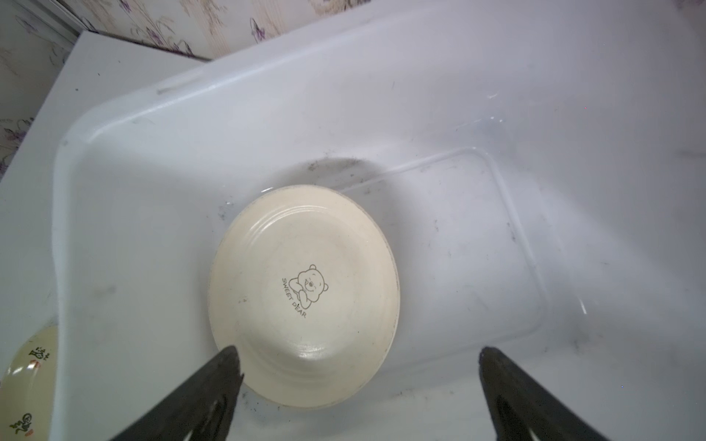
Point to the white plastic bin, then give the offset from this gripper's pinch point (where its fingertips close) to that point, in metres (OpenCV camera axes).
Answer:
(114,160), offset (-0.197, -0.095, 0.107)

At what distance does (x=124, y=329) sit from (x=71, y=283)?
0.148ft

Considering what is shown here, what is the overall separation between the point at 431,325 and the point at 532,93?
236 mm

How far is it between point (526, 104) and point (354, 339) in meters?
0.279

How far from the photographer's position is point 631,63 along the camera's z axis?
0.513ft

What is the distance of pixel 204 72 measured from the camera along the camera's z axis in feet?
0.600

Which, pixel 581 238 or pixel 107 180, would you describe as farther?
pixel 581 238

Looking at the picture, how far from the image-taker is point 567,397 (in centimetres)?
23.5

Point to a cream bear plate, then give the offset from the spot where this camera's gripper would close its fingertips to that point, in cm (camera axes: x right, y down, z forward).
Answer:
(303,293), offset (-5.8, 2.8, 18.0)

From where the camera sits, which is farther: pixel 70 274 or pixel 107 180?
pixel 107 180

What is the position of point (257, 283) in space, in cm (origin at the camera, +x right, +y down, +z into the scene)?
(-11.1, 6.8, 27.6)

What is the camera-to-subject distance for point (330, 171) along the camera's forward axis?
1.004ft

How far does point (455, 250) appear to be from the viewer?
273 mm

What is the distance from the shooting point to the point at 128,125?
188 mm

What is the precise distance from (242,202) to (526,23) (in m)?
0.325

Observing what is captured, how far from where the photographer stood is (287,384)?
0.812 feet

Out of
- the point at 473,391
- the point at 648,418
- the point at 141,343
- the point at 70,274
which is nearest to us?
the point at 473,391

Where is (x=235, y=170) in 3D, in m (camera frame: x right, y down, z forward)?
(-0.135, -0.050, 0.274)

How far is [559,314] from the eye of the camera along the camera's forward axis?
24.6 cm
